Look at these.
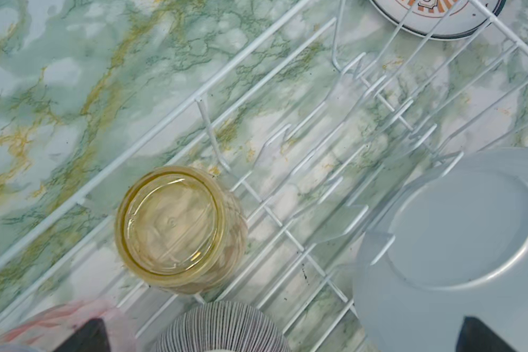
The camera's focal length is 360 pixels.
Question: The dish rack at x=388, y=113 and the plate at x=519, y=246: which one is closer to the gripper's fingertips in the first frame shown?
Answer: the plate

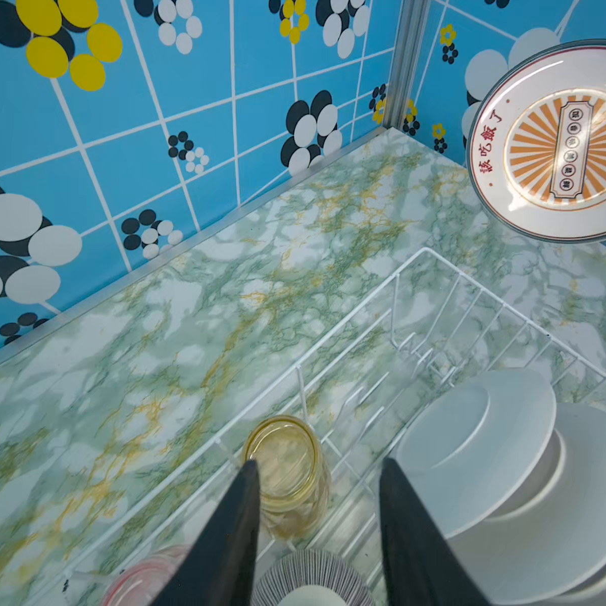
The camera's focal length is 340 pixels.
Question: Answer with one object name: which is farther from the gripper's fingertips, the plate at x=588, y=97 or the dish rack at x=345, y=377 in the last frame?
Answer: the plate

